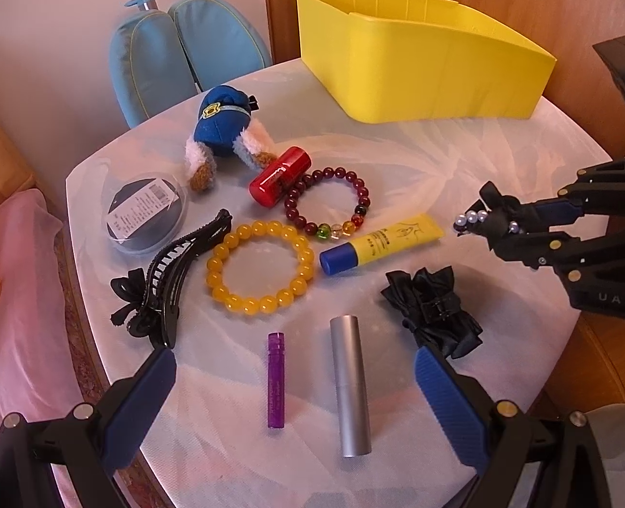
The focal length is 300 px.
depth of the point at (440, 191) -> Looks like 24.8 centimeters.
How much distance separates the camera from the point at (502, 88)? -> The point at (502, 88) sits about 27.8 centimeters away.
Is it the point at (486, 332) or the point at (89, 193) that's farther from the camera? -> The point at (89, 193) is deeper.
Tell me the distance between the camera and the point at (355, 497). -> It's roughly 13.1 centimeters from the lens.
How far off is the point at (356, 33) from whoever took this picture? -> Somewhere near 21.1 centimeters.
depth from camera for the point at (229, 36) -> About 60.8 centimeters from the camera.
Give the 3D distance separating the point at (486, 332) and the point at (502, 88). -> Straight line: 30.9 centimeters.
